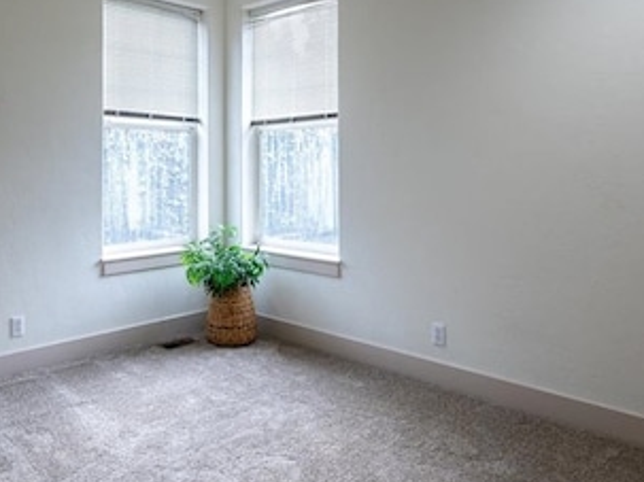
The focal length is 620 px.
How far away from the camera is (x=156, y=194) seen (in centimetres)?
433

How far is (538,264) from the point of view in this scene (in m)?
3.25

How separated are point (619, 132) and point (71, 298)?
3156 mm

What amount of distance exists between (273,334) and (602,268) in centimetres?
225

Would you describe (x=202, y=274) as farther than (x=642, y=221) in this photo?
Yes

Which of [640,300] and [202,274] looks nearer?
[640,300]

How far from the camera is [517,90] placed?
325 cm

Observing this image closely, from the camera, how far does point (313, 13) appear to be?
4165 mm

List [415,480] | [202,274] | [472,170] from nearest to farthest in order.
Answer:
[415,480]
[472,170]
[202,274]

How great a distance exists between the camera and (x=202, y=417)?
309 cm

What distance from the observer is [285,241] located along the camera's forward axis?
14.8 feet

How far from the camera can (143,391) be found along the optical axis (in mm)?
3386

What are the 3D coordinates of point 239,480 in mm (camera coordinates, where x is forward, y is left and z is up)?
(2486, 341, -953)

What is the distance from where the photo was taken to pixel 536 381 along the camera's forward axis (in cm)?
329

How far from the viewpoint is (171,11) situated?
14.1 ft

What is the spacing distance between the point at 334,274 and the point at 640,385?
180 cm

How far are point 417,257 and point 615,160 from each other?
1.16 metres

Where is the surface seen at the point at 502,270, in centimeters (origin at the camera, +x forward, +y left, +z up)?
(338, -92, -15)

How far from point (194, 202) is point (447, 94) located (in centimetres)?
203

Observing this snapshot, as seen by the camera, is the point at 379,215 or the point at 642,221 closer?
the point at 642,221

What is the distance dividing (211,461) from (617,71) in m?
2.48

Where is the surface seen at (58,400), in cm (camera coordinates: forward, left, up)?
(320, 141, -85)

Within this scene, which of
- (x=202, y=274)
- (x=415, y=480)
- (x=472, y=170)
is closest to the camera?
(x=415, y=480)
